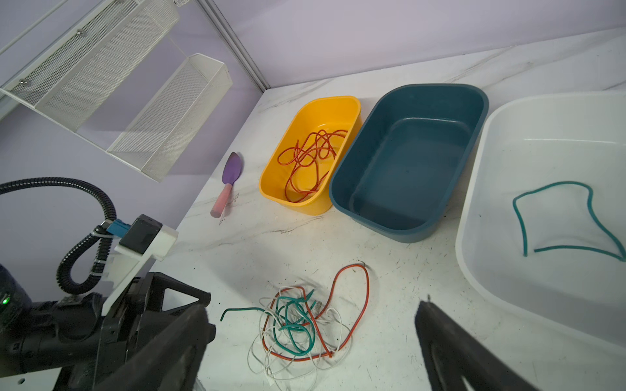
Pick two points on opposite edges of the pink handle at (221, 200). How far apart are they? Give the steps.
Real size ~ 10.0 cm
Endpoints: (213, 217), (230, 184)
Size in the image = sqrt((230 - 213)**2 + (217 - 184)**2) = 37 px
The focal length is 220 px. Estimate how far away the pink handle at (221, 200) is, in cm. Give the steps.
Distance = focal length * real size / size in the image = 220 * 10.0 / 37 = 59.5 cm
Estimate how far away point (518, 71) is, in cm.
36.4
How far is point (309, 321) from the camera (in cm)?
32.1
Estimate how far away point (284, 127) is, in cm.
62.9
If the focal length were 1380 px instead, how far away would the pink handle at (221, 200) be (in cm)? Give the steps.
Distance = focal length * real size / size in the image = 1380 * 10.0 / 37 = 373.0 cm
